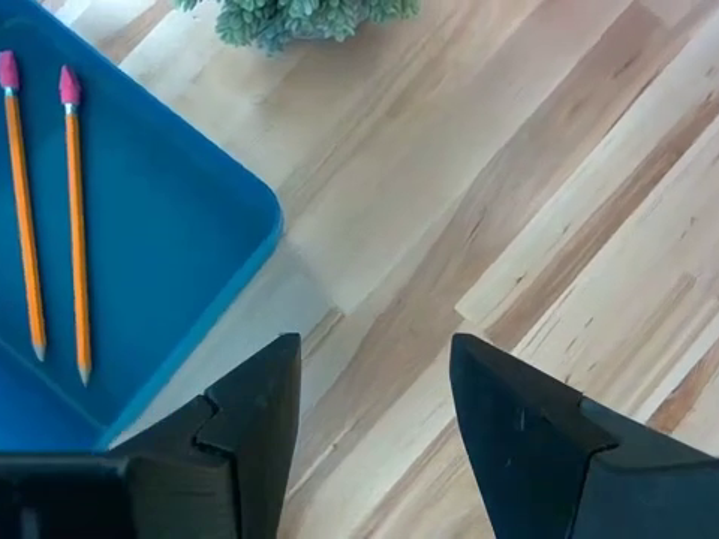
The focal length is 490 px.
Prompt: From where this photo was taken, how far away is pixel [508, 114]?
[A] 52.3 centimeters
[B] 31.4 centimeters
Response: [B] 31.4 centimeters

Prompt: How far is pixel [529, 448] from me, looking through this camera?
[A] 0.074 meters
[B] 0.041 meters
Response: [A] 0.074 meters

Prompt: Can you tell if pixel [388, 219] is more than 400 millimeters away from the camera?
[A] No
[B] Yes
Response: [A] No

